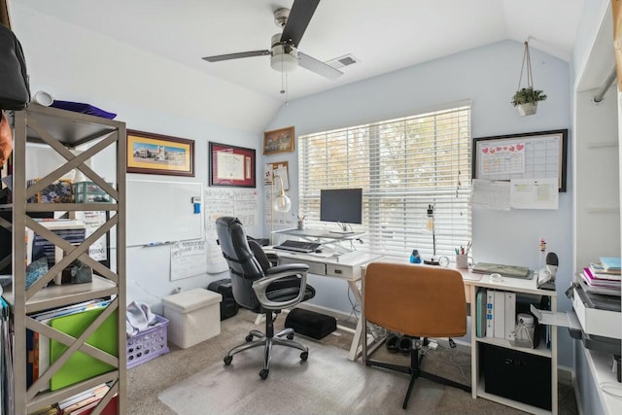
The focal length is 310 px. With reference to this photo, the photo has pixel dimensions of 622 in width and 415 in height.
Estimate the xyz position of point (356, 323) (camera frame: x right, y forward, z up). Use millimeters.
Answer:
(454, 3152, -1161)

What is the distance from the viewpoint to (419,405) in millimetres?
1903

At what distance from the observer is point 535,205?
2248 mm

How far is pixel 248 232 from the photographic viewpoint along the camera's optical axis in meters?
3.87

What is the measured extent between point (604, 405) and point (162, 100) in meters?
3.46

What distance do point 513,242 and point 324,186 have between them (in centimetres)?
188

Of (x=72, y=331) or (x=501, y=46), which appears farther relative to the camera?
(x=501, y=46)

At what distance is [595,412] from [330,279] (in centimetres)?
226

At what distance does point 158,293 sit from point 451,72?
10.8 feet

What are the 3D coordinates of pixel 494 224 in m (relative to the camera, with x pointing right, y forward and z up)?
(1.42, 2.44, -0.14)

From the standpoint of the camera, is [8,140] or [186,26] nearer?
[8,140]

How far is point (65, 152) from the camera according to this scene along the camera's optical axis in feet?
3.79

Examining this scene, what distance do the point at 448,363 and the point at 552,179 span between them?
153 cm

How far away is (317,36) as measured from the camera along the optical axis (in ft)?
7.59

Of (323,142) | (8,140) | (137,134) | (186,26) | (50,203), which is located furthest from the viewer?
(323,142)

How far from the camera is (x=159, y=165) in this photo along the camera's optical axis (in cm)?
298

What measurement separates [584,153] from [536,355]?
1.19 metres

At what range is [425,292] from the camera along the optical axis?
182cm

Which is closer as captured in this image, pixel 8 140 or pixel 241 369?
pixel 8 140

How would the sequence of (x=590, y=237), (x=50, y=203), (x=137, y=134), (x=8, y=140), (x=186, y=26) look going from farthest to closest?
(x=137, y=134), (x=186, y=26), (x=590, y=237), (x=50, y=203), (x=8, y=140)

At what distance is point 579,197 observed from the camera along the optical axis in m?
1.76

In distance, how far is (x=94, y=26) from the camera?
2.14m

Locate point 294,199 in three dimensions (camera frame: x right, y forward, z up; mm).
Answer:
(-191, 3732, 92)
